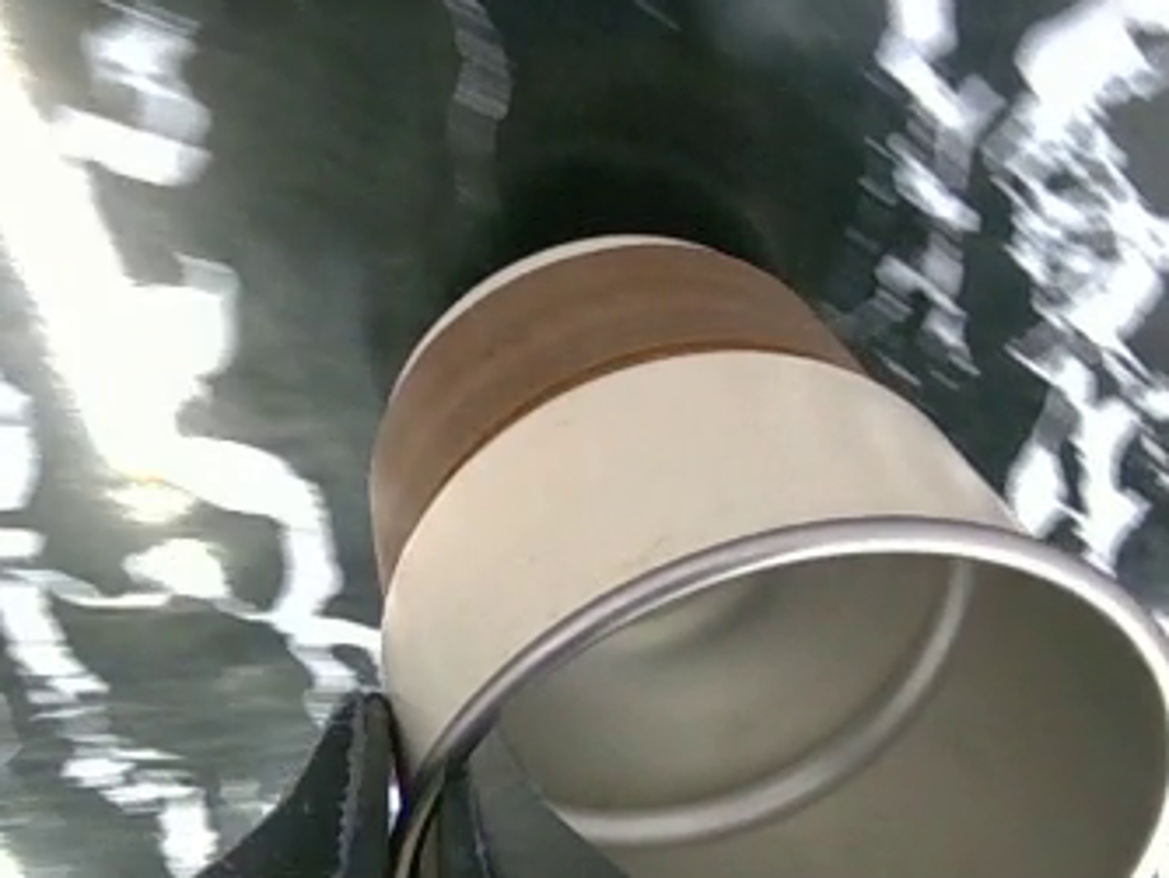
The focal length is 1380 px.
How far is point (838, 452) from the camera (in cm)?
12.8
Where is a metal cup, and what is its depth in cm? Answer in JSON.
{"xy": [754, 627], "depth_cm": 18.6}
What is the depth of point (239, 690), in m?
0.25
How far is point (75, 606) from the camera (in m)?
0.24
